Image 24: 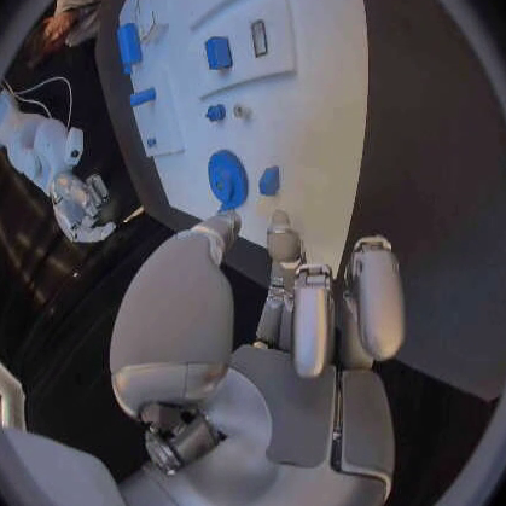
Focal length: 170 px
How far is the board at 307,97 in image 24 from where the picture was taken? 10.2 cm.
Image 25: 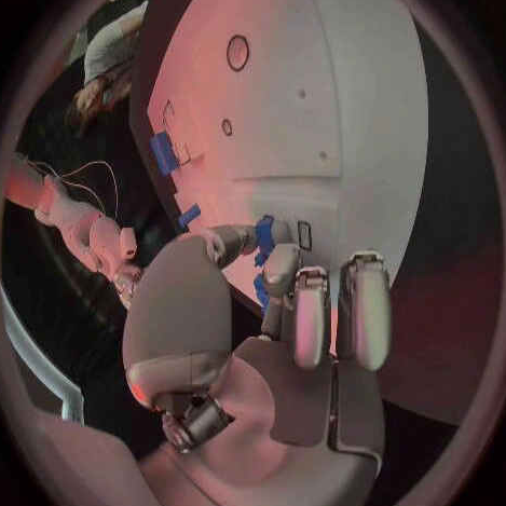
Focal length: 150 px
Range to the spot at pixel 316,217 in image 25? 10.4 cm.
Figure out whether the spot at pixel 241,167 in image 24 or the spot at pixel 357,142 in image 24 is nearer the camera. The spot at pixel 357,142 in image 24.
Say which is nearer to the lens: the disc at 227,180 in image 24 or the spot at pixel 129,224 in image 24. The disc at 227,180 in image 24.
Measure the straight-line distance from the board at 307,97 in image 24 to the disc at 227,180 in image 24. 11.3 cm.
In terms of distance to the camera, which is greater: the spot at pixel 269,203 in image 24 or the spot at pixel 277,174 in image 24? The spot at pixel 269,203 in image 24.
